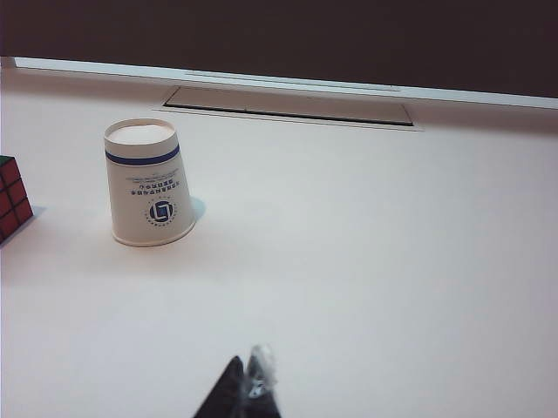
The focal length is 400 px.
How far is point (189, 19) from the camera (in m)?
0.63
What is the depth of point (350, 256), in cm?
33.3
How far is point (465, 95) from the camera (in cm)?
69.9
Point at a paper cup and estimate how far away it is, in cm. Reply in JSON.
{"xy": [152, 211], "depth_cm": 31.5}
